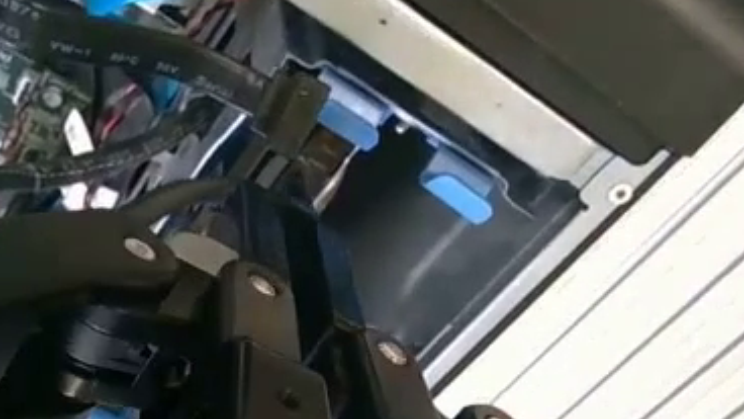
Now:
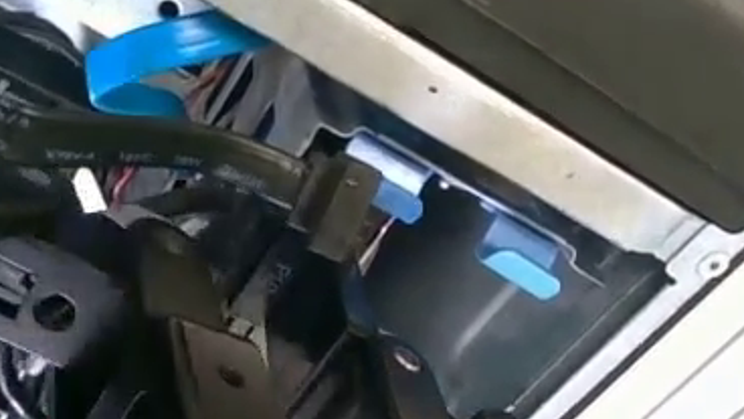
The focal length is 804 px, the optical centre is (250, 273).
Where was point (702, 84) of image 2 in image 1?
[610, 30]
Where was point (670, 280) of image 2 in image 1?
[583, 206]
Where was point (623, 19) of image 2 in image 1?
out of view
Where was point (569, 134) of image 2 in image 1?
[498, 69]
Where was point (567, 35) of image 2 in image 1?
out of view
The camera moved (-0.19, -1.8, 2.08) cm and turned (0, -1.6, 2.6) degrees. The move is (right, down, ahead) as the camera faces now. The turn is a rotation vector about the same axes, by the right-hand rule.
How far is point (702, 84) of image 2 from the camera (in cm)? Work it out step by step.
In image 1: (610, 30)
Lens distortion: small
With the camera's turn undone = (610, 30) rotated by (0, 1.6, -2.6) degrees = (626, 10)
Parallax in x = 626 − 702 = -76 px
Pixels from centre = 626 − 250 = 376 px
Depth = (focal length × move right − pixels from centre × move ahead) ÷ parallax = (804 × (-0.19) − 376 × 2.08) ÷ (-76) = (-152.76 − 782.08) ÷ (-76) = -934.84 ÷ (-76) = 12.3 cm
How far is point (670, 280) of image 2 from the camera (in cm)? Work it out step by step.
In image 1: (583, 206)
Lens distortion: small
With the camera's turn undone = (583, 206) rotated by (0, 1.6, -2.6) degrees = (606, 189)
Parallax in y = 189 − 280 = -91 px
Pixels from centre = 189 − 273 = -84 px
Depth = (focal length × move down − pixels from centre × move ahead) ÷ parallax = (804 × (-1.8) − (-84) × 2.08) ÷ (-91) = (-1447.2 − (-174.72)) ÷ (-91) = -1272.48 ÷ (-91) = 14.0 cm
